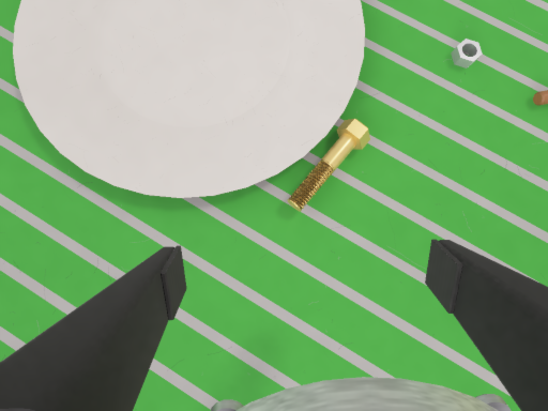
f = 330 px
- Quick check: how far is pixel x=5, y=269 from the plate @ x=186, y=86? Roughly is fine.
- 168 millimeters
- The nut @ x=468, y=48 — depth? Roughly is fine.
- It's roughly 239 millimeters from the lens.
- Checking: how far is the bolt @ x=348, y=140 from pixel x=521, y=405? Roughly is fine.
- Roughly 163 millimeters in a straight line.
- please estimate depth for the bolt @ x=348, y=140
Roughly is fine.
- That's 212 millimeters.
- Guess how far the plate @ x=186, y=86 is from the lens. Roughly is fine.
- I'd say 230 millimeters.
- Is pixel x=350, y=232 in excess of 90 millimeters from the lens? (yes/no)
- Yes.
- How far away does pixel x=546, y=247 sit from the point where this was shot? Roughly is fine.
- Roughly 216 millimeters from the viewpoint.
